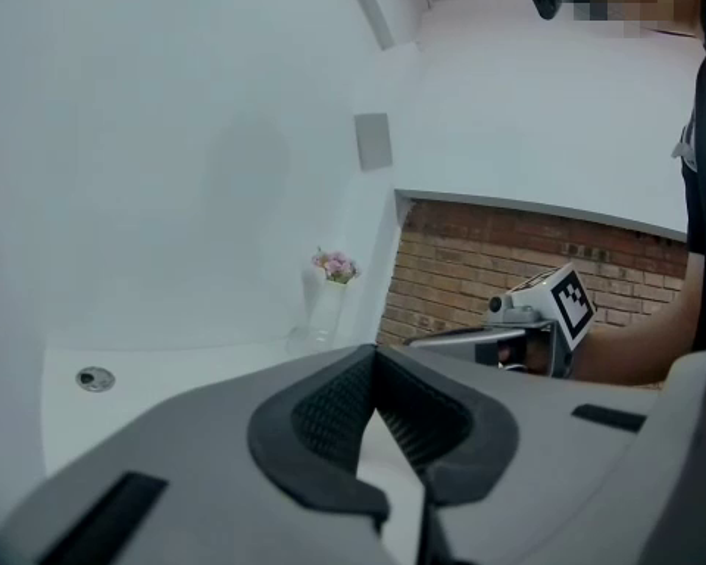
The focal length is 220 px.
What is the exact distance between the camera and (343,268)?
676mm

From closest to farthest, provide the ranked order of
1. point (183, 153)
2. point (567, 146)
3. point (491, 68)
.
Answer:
point (183, 153) < point (567, 146) < point (491, 68)

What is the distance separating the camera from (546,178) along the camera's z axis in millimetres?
562

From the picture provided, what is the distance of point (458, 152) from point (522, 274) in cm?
55.1

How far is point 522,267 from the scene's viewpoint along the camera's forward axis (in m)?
0.721

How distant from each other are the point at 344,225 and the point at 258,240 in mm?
383

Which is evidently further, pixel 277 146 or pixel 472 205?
pixel 472 205

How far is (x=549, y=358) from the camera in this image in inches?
5.76

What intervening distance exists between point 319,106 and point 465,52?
944 millimetres

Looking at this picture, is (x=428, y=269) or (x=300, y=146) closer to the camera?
(x=300, y=146)

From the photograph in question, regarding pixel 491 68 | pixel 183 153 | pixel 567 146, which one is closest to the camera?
pixel 183 153

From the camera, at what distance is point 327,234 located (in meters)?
0.793

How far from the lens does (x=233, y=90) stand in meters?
0.355

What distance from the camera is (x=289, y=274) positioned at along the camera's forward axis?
69.3 centimetres

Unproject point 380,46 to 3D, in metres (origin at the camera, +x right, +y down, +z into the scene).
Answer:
(0.105, -1.114, 0.689)

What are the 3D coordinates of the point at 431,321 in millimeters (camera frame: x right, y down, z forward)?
(318, 166, 881)

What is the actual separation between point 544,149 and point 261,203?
1005 mm

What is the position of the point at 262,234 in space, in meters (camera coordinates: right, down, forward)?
(-0.247, -0.124, 0.575)

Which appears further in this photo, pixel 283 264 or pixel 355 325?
pixel 355 325

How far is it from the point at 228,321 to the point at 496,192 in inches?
37.08

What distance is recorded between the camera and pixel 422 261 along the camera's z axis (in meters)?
0.916

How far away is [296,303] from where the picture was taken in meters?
0.753

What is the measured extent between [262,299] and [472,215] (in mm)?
855
